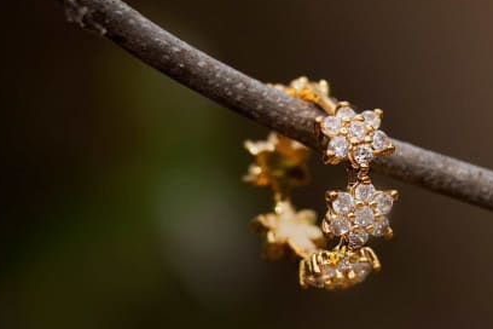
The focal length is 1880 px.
the flower-shaped charm at [337, 269] range from camera = 5.7 inches
the point at [170, 56] camera distance = 4.9 inches
distance between the flower-shaped charm at [337, 269] and the gold flower earring at [343, 206] = 0.2 inches
range to the gold flower earring at [343, 206] = 5.6 inches
